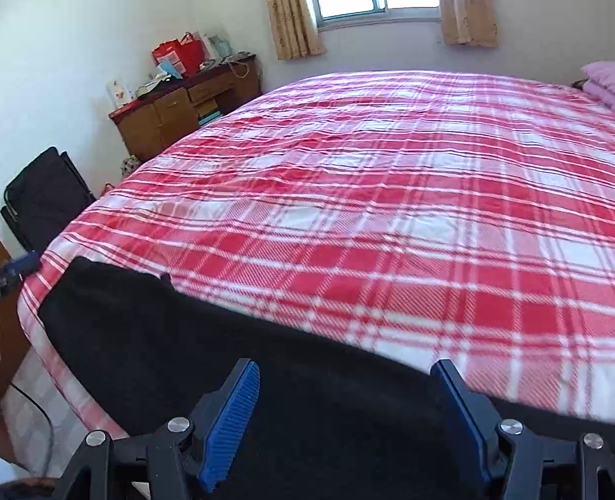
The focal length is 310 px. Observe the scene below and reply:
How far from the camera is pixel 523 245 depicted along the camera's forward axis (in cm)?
26.2

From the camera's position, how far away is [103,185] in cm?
217.8

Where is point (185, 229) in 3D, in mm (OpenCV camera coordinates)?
(-180, -32, 439)

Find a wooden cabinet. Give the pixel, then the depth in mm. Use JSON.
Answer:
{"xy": [179, 106], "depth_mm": 1888}

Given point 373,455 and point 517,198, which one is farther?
point 517,198

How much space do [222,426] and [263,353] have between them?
163 millimetres

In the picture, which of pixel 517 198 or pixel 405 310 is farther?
pixel 517 198

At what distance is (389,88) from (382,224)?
0.76 m

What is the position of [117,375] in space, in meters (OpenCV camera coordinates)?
(-0.201, 0.122, 0.262)

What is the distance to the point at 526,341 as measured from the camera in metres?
0.18

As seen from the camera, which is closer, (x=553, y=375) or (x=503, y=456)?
(x=503, y=456)

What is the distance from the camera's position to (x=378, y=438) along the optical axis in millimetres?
161

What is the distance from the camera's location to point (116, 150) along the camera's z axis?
86.36 inches

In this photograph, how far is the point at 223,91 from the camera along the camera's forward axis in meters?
2.20

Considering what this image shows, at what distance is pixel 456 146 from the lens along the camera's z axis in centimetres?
46.1

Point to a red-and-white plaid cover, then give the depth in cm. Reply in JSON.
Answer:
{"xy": [415, 212], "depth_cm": 34.3}

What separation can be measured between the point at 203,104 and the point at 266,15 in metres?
0.94

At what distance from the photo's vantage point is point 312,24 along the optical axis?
75.29 inches

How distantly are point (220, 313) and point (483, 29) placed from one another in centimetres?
208.5
